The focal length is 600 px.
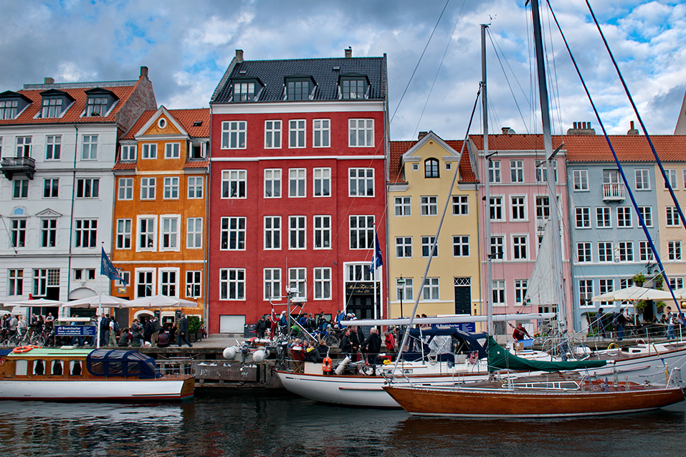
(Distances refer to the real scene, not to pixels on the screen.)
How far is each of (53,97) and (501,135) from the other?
34763mm

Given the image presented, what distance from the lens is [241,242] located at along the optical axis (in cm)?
4308

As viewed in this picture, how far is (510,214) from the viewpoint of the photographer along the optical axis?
4354 cm

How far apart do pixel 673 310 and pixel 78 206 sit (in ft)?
142

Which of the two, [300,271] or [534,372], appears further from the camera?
[300,271]

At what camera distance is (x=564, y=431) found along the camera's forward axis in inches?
766

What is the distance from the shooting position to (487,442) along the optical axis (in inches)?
729

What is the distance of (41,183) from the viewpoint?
4556cm

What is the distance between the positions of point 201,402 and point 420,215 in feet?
70.8

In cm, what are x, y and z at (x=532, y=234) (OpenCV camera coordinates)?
(1371, 44, 4318)

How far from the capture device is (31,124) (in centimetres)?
4589

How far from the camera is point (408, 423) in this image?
70.4 ft

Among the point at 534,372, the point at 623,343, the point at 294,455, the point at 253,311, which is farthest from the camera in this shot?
the point at 253,311

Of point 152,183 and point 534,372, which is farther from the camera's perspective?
point 152,183

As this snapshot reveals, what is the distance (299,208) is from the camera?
43.1 meters

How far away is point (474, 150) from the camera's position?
147ft

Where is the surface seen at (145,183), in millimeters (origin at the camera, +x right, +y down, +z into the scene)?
(-14338, -3320, 44389)

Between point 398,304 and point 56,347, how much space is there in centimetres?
2125

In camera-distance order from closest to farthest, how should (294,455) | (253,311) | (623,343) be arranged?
1. (294,455)
2. (623,343)
3. (253,311)

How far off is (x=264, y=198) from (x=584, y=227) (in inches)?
923

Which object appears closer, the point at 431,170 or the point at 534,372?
the point at 534,372

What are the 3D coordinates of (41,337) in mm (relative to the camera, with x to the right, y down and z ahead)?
(-16633, 5992, 34259)

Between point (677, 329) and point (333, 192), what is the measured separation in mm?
23218
